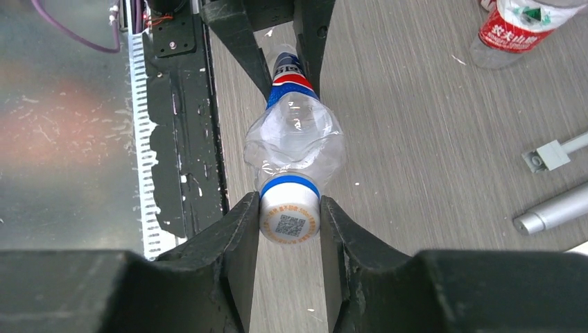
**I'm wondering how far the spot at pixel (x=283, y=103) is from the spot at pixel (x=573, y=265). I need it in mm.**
The Euclidean distance from the spot at pixel (x=573, y=265) to the spot at pixel (x=283, y=103) measures 170 mm.

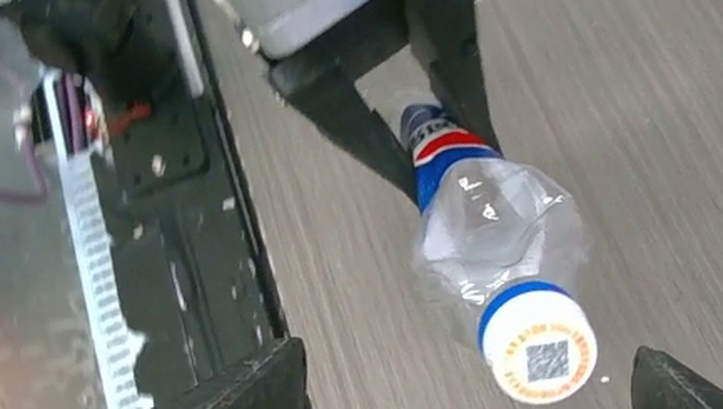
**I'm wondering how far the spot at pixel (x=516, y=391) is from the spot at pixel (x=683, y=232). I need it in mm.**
The Euclidean distance from the spot at pixel (x=683, y=232) to the spot at pixel (x=516, y=391) measures 330 mm.

